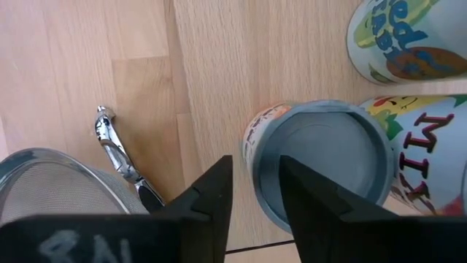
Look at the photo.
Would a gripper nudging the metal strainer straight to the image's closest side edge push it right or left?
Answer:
left
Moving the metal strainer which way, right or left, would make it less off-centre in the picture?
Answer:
right
